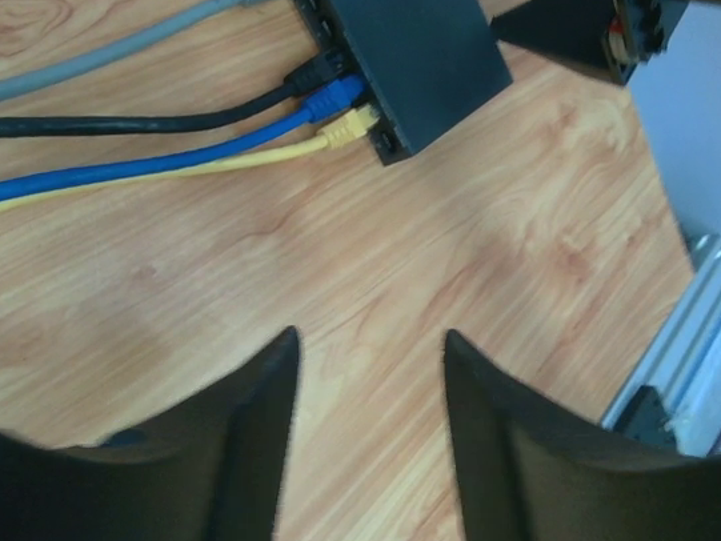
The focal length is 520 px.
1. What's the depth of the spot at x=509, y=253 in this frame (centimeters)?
33.7 cm.
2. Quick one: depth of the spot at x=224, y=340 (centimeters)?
22.8 cm.
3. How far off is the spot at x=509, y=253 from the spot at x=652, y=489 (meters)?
0.306 m.
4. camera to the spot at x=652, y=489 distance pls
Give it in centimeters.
4.1 cm.
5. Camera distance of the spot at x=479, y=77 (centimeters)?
29.3 cm.
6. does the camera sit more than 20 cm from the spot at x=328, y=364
Yes.
